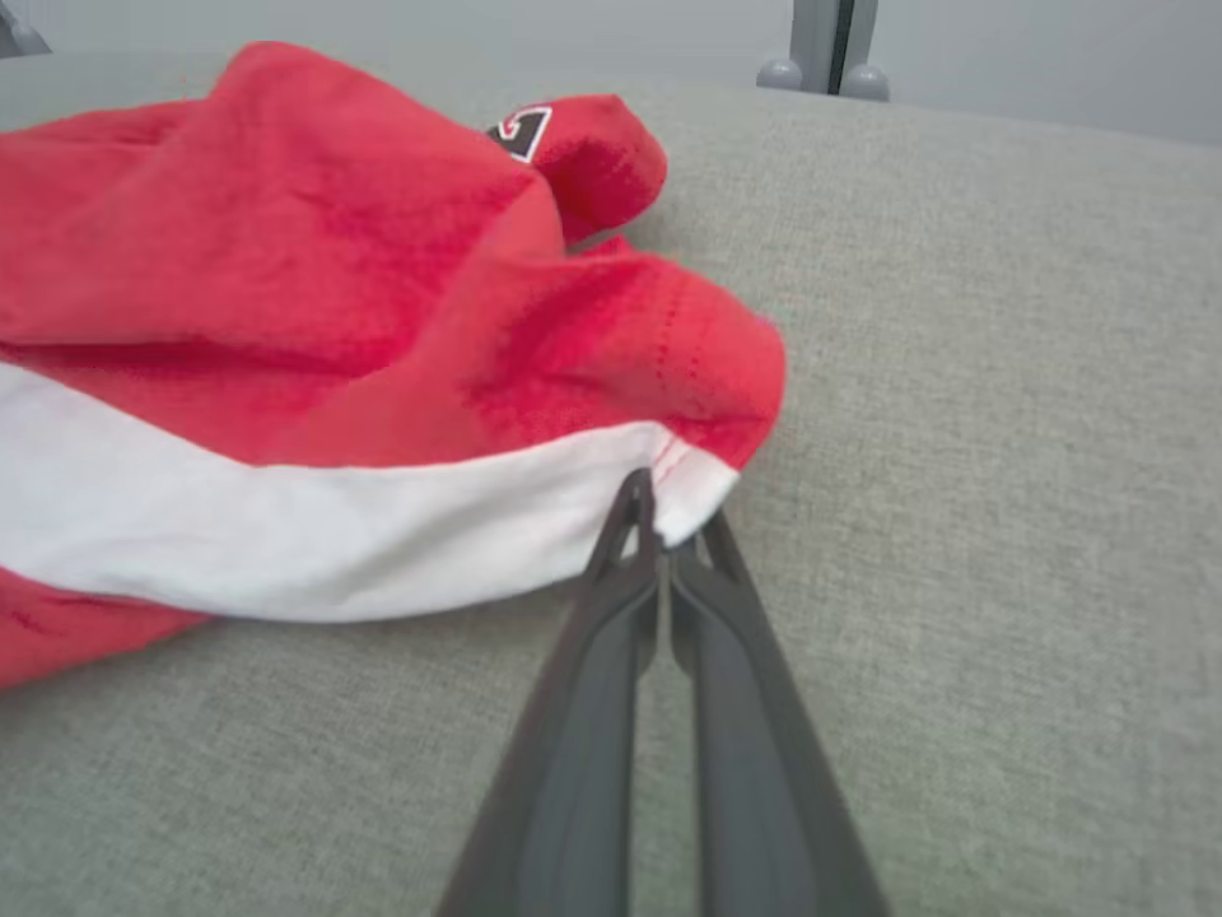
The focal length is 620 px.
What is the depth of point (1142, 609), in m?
0.129
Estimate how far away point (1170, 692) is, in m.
0.120
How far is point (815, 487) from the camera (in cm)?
14.8
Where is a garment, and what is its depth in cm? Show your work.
Position in the image: (264, 386)
Endpoints: (214, 89), (340, 621)
Size in the image = √((340 - 214)² + (621 - 89)²) = 547 px
True size ≈ 11.6 cm
Depth = focal length · true size / size in the image = 620 · 11.6 / 547 = 13.1 cm
